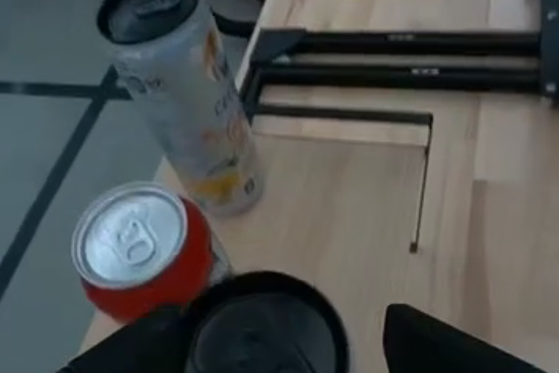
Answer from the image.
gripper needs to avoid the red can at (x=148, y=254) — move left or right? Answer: right
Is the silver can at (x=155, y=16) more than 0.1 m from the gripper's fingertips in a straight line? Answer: yep
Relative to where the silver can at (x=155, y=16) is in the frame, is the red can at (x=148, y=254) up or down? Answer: down
